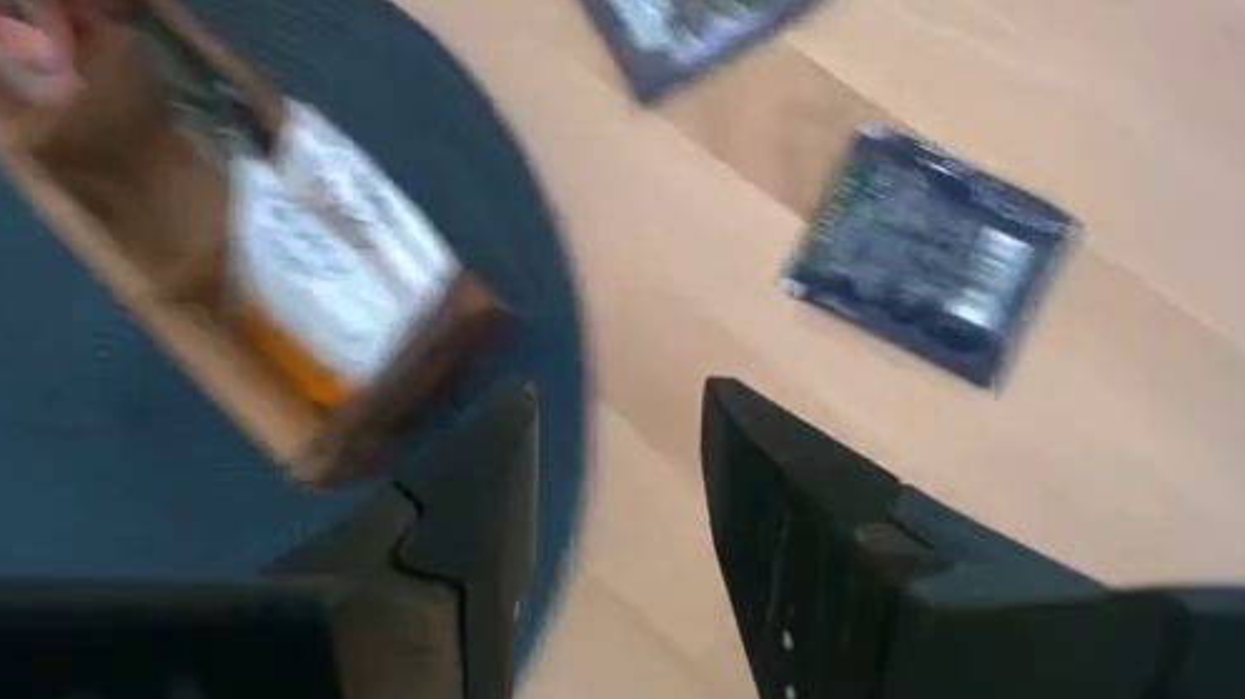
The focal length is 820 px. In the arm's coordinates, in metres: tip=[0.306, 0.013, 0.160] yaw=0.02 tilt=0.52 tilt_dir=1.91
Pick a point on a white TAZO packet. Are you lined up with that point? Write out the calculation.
White TAZO packet: at (344, 264)
Where the gripper would land: (680, 409)
Gap right in the picture: about -0.094 m
Gap up in the picture: about 0.043 m
Picture right, in the arm's axes = (cos(yaw), sin(yaw)) = (cos(0.02), sin(0.02)) = (1.000, 0.020)
Picture up, in the arm's axes = (-sin(yaw), cos(yaw)) = (-0.020, 1.000)
Move = gap right * picture right + gap up * picture up = -0.094 * (1.000, 0.020) + 0.043 * (-0.020, 1.000) = (-0.095, 0.041) m
Goal = tip + move = (0.306, 0.013) + (-0.095, 0.041) = (0.211, 0.054) m
Distance to move = sqrt((-0.095)^2 + 0.041^2) = 0.103 m
Lined up (within 0.02 m)? 0.103 >= 0.02, so no
